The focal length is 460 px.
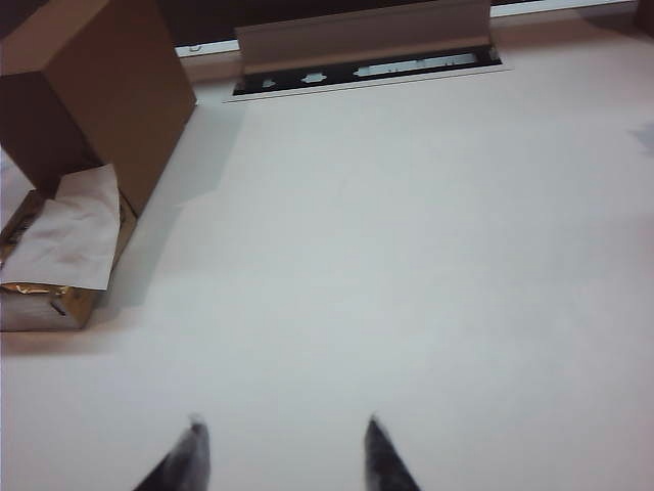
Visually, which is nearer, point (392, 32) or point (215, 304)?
point (215, 304)

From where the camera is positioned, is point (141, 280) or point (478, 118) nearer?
point (141, 280)

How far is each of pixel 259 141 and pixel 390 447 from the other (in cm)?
40.2

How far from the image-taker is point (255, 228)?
0.477 m

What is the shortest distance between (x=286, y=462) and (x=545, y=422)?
17.5cm

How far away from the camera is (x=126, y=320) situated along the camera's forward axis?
1.377ft

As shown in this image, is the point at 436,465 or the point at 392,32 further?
the point at 392,32

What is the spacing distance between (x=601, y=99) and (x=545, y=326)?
0.333 m

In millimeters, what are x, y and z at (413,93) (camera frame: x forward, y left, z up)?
(609, -105, 197)

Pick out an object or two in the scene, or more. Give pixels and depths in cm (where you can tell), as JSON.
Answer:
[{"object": "silvery tissue pack", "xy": [55, 256], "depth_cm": 40.8}, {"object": "upright brown cardboard box", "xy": [87, 87], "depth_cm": 43.9}, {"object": "grey cable tray", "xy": [362, 47]}]

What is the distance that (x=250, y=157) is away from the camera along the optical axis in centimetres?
56.5

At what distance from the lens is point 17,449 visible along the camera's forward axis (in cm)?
35.0

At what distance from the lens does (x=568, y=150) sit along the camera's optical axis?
0.491m

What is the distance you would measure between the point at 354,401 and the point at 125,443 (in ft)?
0.559

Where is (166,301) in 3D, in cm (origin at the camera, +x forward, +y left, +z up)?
(42.8, 15.3, -5.3)

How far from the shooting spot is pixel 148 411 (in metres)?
0.356

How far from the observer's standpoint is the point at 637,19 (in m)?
0.646

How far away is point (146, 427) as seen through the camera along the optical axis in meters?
0.348
